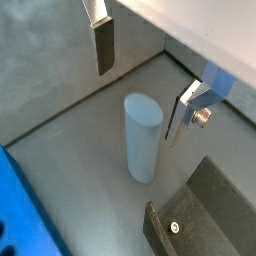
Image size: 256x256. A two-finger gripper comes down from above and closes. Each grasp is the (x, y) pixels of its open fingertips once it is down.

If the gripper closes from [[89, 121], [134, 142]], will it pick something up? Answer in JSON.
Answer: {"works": false, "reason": "finger_hits_object"}

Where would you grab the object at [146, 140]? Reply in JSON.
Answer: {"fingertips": [[116, 139], [167, 131]]}

